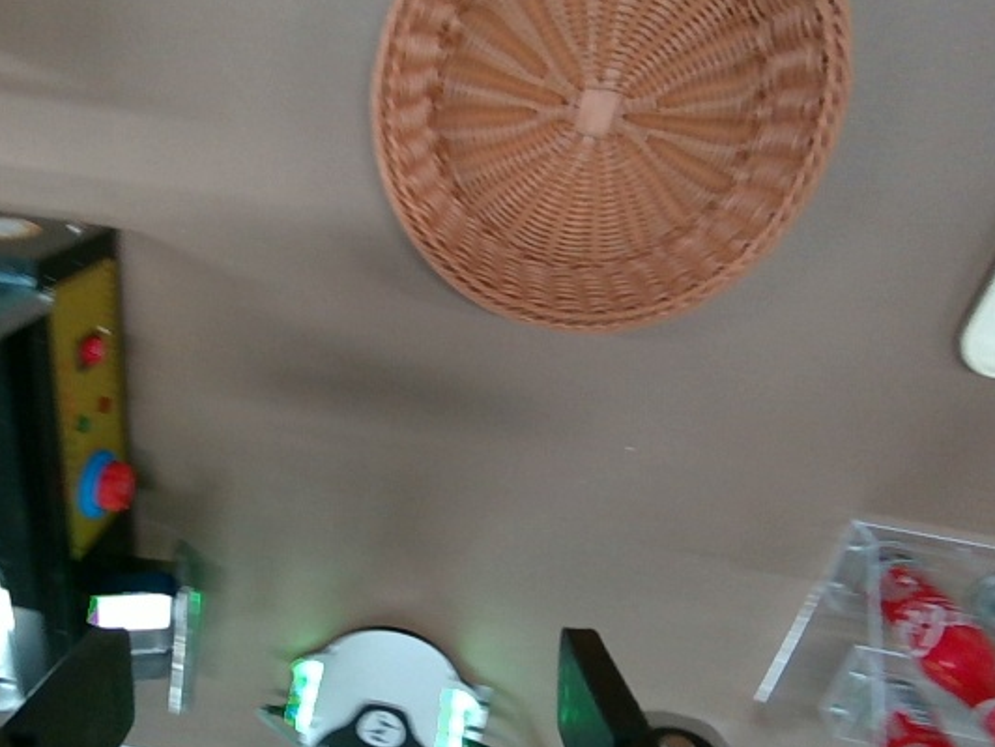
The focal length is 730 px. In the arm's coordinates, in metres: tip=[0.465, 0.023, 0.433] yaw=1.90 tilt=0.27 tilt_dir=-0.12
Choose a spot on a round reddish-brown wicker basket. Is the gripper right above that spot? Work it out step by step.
Round reddish-brown wicker basket: at (610, 120)
Going straight down, the gripper lands at: (448, 264)
Gap right in the image ≈ 0.108 m
Gap up in the image ≈ 0.093 m
Image right, in the arm's axes = (cos(yaw), sin(yaw)) = (cos(1.90), sin(1.90)) = (-0.323, 0.946)
Image up, in the arm's axes = (-sin(yaw), cos(yaw)) = (-0.946, -0.323)
Move = gap right · image right + gap up · image up = 0.108 · (-0.323, 0.946) + 0.093 · (-0.946, -0.323) = (-0.123, 0.072) m
Target = tip + move = (0.465, 0.023) + (-0.123, 0.072) = (0.342, 0.095) m
Length of the move = √((-0.123)² + 0.072²) = 0.143 m
Lined up (within 0.02 m)? 0.143 ≥ 0.02, so no
